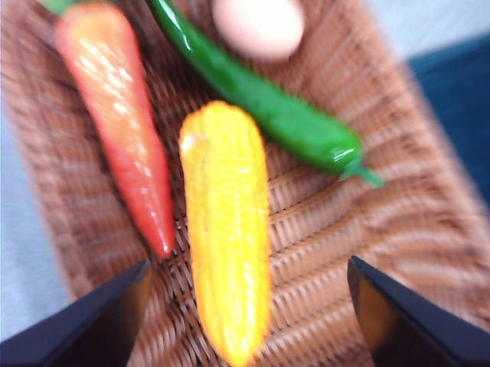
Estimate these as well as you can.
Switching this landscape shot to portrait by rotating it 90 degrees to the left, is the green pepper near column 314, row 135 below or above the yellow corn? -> above
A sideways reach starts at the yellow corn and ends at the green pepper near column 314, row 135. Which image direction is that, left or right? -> right
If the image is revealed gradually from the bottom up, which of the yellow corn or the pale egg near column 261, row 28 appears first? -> the yellow corn
